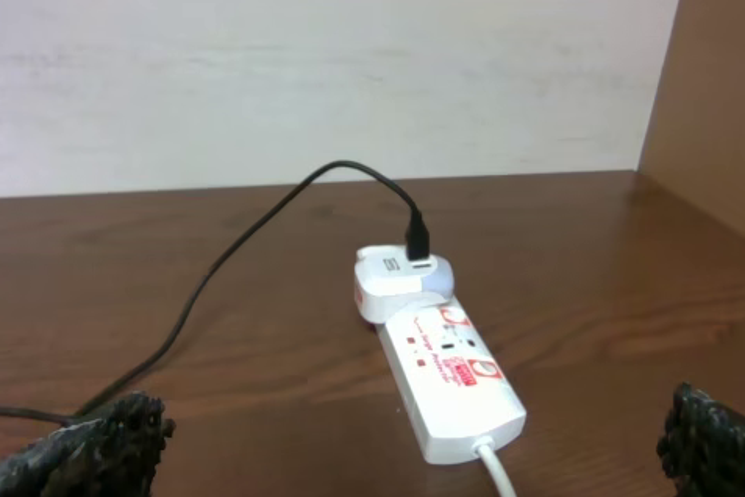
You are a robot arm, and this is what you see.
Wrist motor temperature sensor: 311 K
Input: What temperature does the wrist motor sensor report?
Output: 311 K
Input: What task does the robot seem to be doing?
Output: Plugging in or unplugging a charging cable.
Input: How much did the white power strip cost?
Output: Can't tell from the photo.
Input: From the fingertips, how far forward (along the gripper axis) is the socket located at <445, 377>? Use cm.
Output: Approx. 16.8 centimeters.
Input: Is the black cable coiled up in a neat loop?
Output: No, it isn't coiled.
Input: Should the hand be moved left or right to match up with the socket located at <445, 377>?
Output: Right, as far as I can tell.
